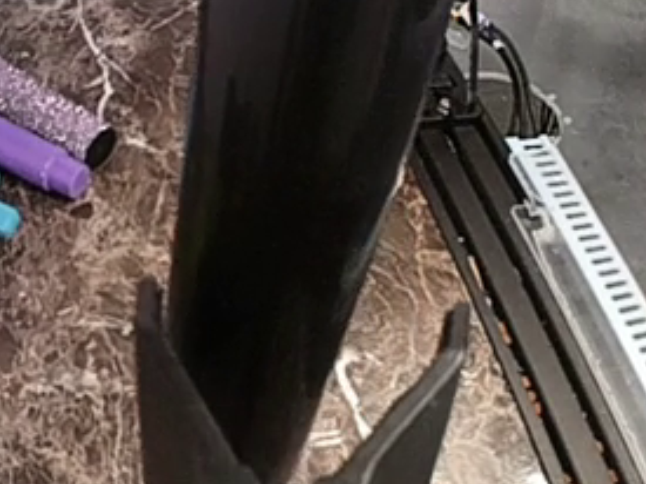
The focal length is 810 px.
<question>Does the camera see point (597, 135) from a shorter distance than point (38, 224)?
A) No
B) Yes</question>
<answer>A</answer>
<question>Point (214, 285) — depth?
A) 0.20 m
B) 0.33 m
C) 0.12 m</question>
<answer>C</answer>
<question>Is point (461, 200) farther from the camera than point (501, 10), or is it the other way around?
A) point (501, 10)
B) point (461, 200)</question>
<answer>A</answer>
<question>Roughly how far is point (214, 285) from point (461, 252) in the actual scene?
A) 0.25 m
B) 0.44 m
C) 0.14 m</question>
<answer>B</answer>
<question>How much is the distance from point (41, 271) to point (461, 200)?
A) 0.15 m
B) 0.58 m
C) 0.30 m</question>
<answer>C</answer>
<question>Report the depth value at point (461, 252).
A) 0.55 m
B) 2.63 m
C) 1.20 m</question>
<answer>A</answer>
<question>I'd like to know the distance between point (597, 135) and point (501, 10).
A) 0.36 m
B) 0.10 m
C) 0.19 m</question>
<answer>C</answer>
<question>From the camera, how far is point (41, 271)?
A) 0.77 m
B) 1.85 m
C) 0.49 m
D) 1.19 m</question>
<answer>C</answer>
